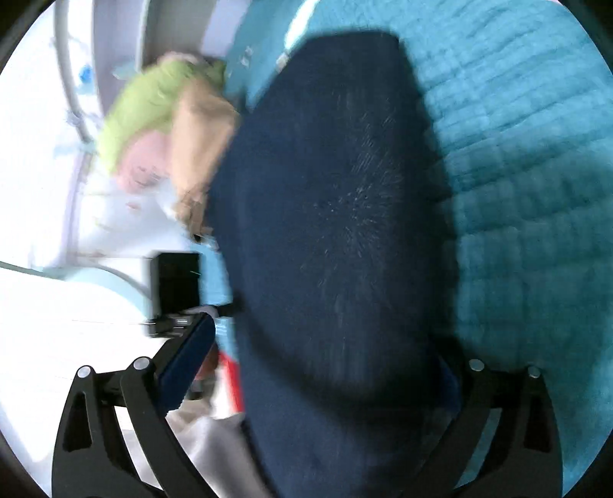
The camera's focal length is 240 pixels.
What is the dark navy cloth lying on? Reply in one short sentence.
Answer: It is lying on a teal fabric surface.
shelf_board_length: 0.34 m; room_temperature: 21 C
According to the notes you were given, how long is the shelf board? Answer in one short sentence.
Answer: The shelf board is 0.34 m long.
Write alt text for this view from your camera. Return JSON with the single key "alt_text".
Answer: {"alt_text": "Close view of a dark navy cloth on a teal textured fabric, with black gripper fingers in the foreground"}
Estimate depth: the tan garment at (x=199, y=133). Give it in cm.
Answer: 32.1 cm
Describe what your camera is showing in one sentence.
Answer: A dark navy piece of cloth lies on a teal, quilted-looking fabric surface, with black gripper parts at the bottom of the view and blurry light green, pink and tan items in the background.
